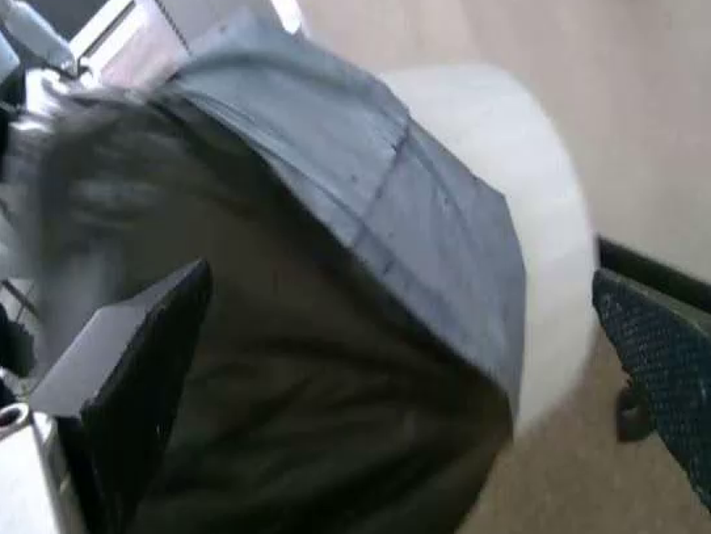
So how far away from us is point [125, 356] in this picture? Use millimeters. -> 77
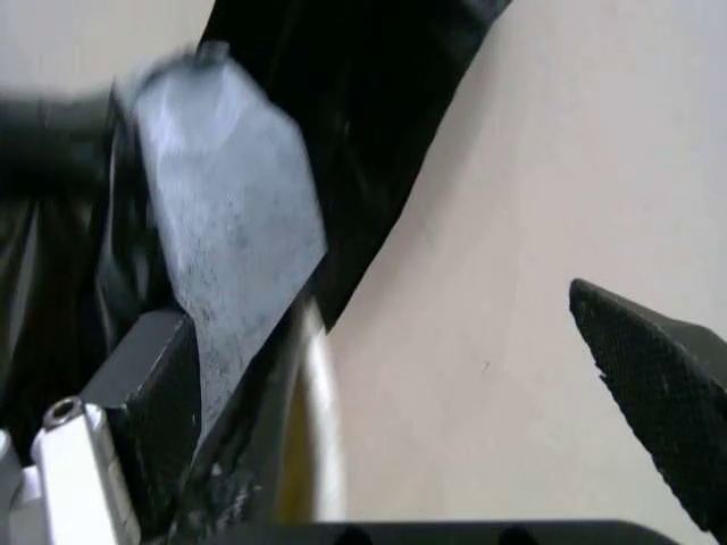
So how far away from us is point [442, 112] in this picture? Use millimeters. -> 260
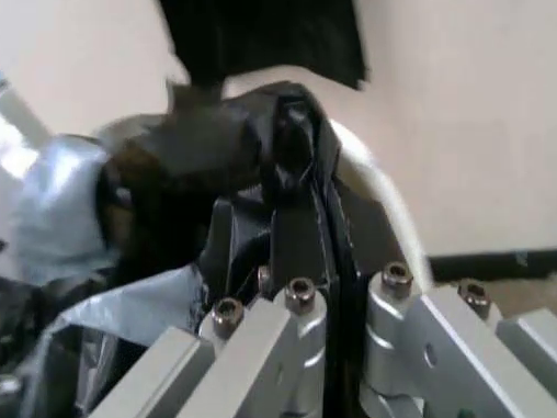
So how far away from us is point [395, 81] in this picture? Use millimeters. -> 444
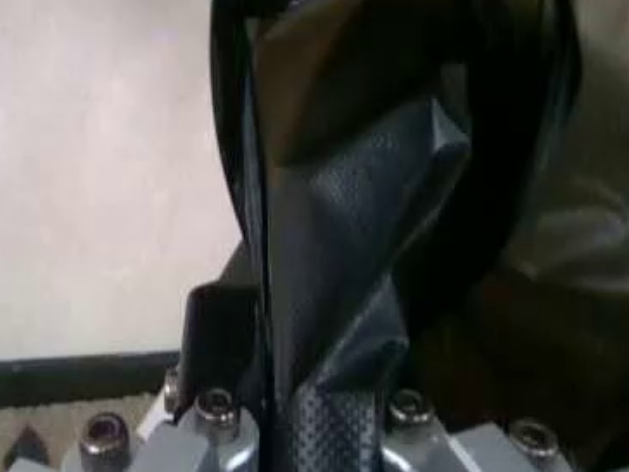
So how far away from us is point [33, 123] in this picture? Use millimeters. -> 382
